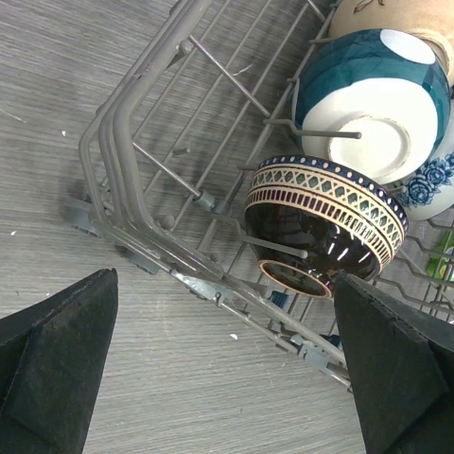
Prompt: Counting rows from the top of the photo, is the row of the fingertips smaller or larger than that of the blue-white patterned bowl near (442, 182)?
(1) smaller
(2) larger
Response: 2

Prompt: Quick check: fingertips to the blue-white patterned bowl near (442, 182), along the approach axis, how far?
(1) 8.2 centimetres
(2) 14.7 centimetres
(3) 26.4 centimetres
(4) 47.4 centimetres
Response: 2

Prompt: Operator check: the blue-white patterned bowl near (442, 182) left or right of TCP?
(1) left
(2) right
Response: 2

